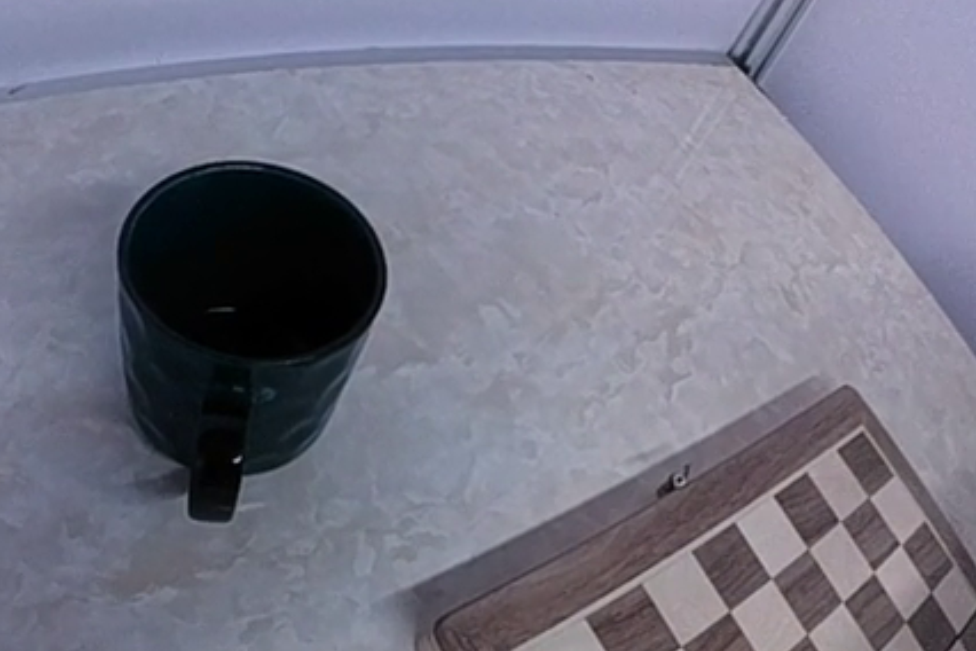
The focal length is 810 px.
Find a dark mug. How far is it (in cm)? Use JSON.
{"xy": [250, 269], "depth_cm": 31.1}
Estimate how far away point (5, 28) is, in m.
0.39
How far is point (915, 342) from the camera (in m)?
0.49
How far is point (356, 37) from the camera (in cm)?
51.2
